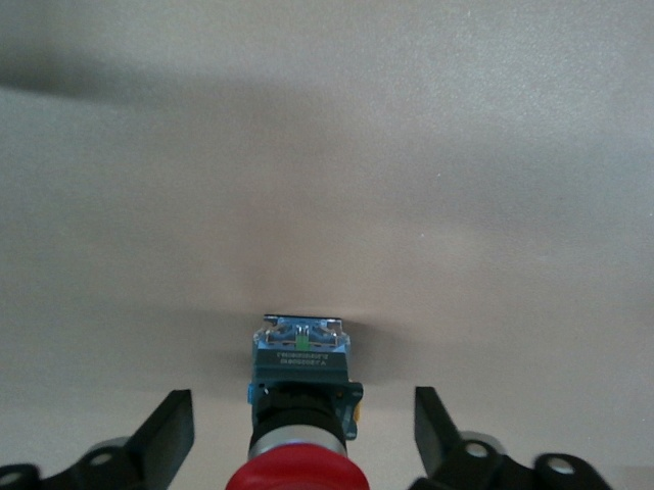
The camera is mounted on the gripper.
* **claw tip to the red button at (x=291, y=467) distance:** 51 millimeters
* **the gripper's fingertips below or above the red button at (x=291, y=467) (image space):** above
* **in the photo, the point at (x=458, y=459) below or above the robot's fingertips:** below
